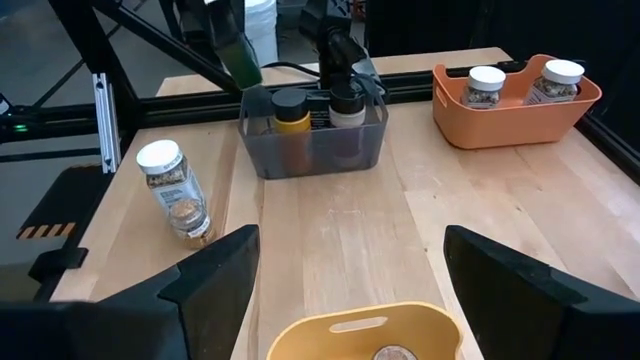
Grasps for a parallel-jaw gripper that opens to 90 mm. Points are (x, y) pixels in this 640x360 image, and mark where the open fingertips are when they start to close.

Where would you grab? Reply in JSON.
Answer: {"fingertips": [[132, 195], [206, 166]]}

